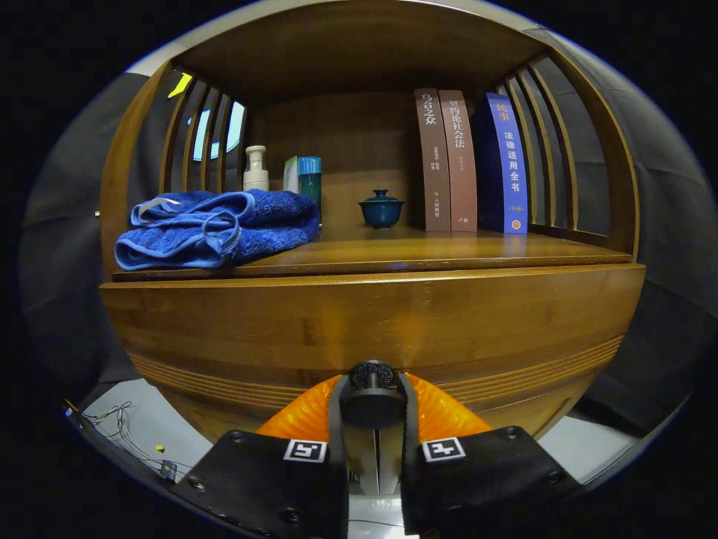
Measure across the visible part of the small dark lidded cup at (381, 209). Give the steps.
Physical size ≈ 6.1 cm
Edges: (361, 209), (401, 209)
Size in pixels = 401 - 361 = 40 px
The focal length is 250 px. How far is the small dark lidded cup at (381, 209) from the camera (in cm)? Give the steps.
Depth = focal length × physical size / size in pixels = 250 × 6.1 / 40 = 38.1 cm
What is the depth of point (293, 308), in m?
0.14
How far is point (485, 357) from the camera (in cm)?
14.7
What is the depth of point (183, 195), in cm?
19.9
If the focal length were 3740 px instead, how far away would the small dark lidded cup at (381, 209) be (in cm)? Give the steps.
Depth = focal length × physical size / size in pixels = 3740 × 6.1 / 40 = 570.4 cm
